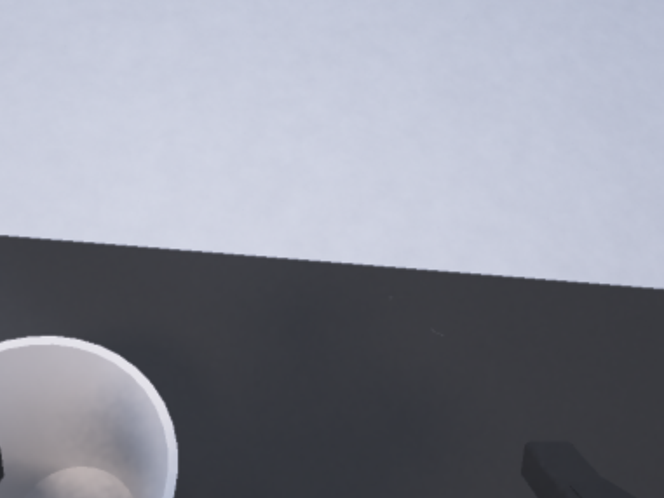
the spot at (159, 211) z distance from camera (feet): 4.8
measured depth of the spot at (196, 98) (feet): 5.5
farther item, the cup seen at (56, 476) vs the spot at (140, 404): cup seen at (56, 476)
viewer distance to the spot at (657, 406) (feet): 1.2
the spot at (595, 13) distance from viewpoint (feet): 7.4
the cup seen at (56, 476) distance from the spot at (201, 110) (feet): 4.8
